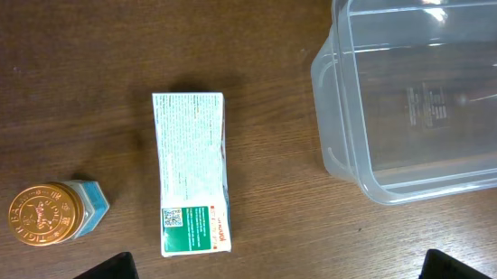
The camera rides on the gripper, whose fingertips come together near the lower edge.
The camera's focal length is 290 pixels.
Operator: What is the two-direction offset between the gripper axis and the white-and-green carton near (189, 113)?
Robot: left 67 mm; up 11 mm
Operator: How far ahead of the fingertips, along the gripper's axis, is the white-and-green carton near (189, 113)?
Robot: 137 mm
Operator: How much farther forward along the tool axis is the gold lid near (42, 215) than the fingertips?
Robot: 75 mm
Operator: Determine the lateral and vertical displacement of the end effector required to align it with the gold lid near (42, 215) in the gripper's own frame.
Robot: left 146 mm; down 35 mm
